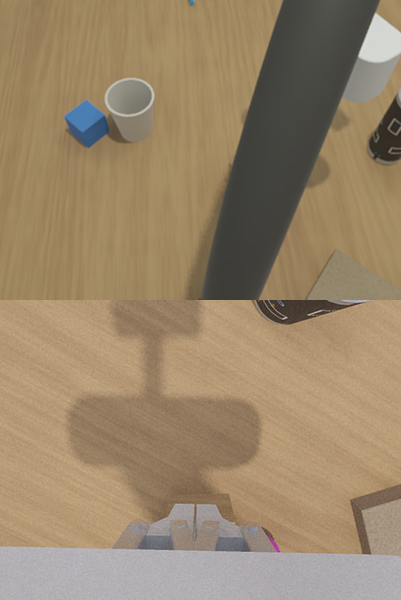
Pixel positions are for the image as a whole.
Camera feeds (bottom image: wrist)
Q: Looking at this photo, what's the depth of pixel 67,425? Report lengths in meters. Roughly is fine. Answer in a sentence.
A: Pixel 67,425 has a depth from the camera of 0.29 meters.
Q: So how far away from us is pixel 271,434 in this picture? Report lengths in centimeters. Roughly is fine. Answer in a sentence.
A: From the viewpoint of this photo, pixel 271,434 is 30 centimeters away.
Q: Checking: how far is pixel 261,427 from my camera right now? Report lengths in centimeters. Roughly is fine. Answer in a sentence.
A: Measured from the camera, pixel 261,427 is 30 centimeters away.
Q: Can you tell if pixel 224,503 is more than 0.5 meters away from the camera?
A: No
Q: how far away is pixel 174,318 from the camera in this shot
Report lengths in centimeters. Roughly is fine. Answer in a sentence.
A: The z-distance from the camera to pixel 174,318 is 27 centimeters.
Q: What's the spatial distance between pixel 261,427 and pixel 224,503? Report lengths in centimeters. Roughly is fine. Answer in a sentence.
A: The actual distance between pixel 261,427 and pixel 224,503 is close to 7 centimeters.
